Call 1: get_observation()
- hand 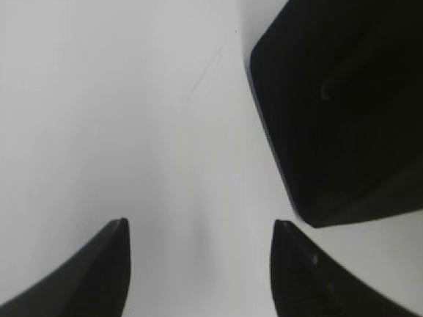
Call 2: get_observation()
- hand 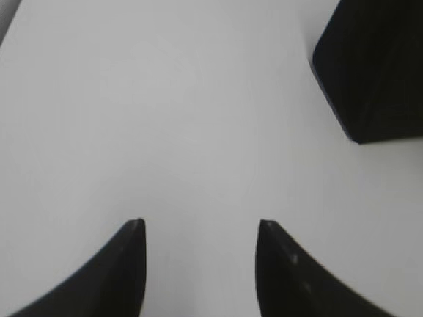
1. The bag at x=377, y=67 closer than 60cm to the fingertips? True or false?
True.
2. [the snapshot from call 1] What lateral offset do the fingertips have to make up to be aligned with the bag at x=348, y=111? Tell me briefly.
Close to 8.0cm to the right.
